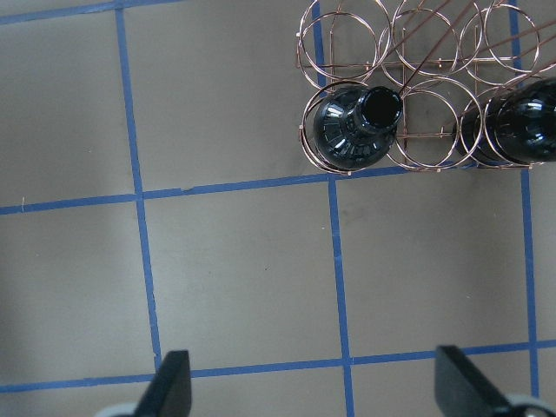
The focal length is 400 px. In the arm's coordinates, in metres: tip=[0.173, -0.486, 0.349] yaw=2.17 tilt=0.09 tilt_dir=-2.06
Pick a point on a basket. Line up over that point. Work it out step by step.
Basket: at (417, 51)
Where the gripper would land: (302, 250)
Error right in the picture: about 0.141 m
Error up in the picture: about 0.240 m
Picture right, in the arm's axes = (cos(yaw), sin(yaw)) = (cos(2.17), sin(2.17)) = (-0.564, 0.826)
Picture up, in the arm's axes = (-sin(yaw), cos(yaw)) = (-0.826, -0.564)
Move = error right * picture right + error up * picture up = 0.141 * (-0.564, 0.826) + 0.240 * (-0.826, -0.564) = (-0.278, -0.019) m
Goal = tip + move = (0.173, -0.486) + (-0.278, -0.019) = (-0.105, -0.505) m
Distance to move = sqrt((-0.278)^2 + (-0.019)^2) = 0.279 m
Lined up already (within 0.02 m)? 0.279 >= 0.02, so no
